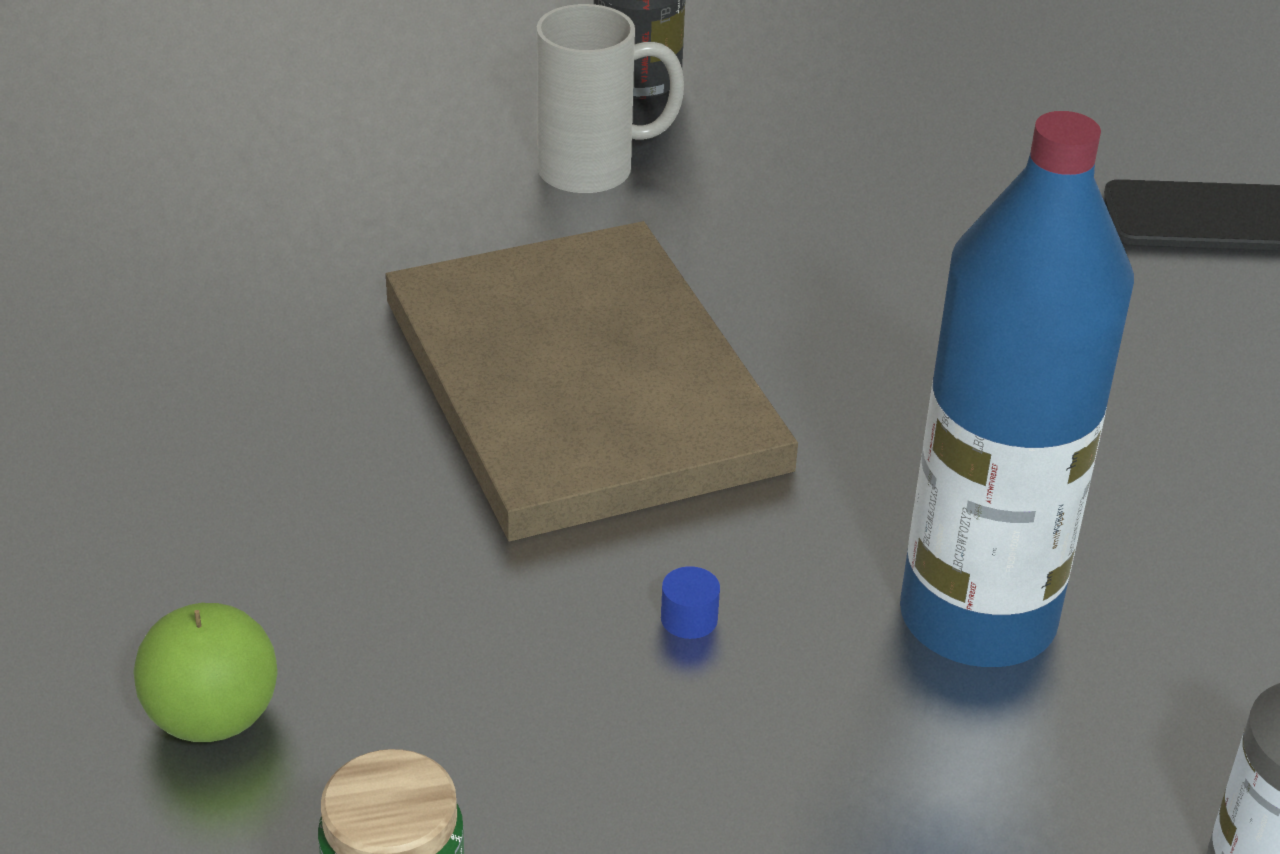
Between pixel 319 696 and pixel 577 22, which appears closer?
pixel 319 696

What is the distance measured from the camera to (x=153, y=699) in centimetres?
103.3

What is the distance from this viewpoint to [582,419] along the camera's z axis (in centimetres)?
123.8

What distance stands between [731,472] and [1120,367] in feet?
0.928

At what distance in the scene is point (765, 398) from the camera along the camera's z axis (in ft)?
4.128

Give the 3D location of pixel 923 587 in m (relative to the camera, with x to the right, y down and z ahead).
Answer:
(0.152, 0.086, 1.116)

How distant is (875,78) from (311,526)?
0.639 meters

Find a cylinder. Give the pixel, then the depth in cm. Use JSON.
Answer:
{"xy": [690, 602], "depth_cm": 112.1}

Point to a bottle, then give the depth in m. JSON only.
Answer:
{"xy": [1017, 407], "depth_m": 1.010}

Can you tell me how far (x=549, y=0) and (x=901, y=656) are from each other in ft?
2.486

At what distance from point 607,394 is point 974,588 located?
0.277 metres

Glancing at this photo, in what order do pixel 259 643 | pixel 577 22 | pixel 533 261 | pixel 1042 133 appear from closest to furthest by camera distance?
1. pixel 1042 133
2. pixel 259 643
3. pixel 533 261
4. pixel 577 22

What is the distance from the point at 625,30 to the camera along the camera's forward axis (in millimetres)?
1439

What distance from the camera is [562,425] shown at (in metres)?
1.233

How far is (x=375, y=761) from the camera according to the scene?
901 mm

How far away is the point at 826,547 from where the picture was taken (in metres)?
1.193

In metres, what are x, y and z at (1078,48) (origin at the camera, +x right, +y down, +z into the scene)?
(0.346, -0.299, 1.647)

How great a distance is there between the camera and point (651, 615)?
1.147 m

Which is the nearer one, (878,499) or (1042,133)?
(1042,133)
